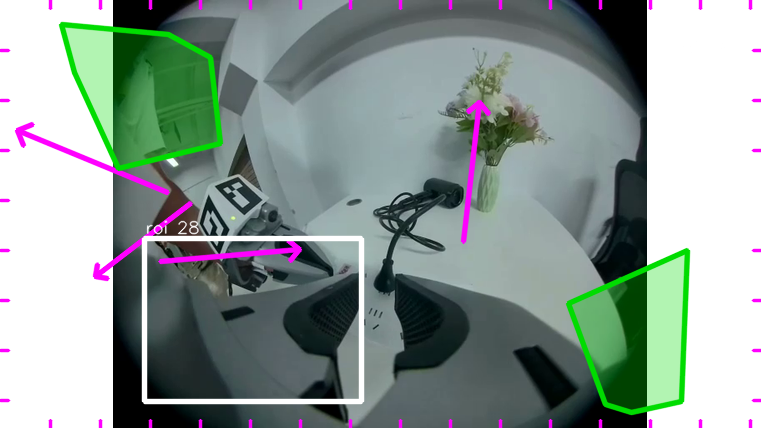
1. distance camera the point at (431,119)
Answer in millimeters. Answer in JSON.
{"estimate_mm": 355}
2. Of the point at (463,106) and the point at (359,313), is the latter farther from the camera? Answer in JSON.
{"estimate": false}
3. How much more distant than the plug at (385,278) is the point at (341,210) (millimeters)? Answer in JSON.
{"estimate_mm": 351}
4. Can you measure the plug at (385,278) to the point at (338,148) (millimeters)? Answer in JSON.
{"estimate_mm": 594}
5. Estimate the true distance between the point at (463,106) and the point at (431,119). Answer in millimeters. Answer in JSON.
{"estimate_mm": 158}
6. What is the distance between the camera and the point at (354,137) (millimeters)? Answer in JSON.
{"estimate_mm": 492}
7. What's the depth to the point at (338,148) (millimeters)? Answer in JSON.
{"estimate_mm": 547}
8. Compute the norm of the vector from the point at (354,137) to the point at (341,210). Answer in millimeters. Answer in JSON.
{"estimate_mm": 317}
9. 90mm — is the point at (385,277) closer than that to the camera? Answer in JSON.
{"estimate": false}
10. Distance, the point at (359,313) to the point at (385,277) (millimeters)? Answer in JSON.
{"estimate_mm": 55}
